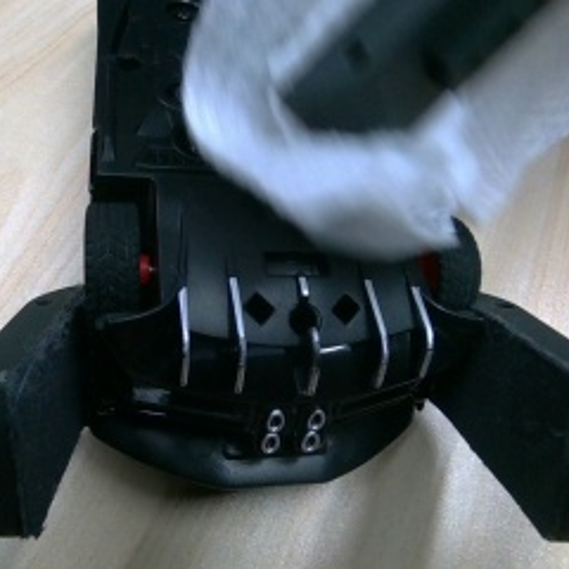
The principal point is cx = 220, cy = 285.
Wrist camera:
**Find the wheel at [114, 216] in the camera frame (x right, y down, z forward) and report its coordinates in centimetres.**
(-1.6, -1.0, 7.9)

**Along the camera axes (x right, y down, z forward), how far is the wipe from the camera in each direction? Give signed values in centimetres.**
(2.2, -1.4, 7.5)

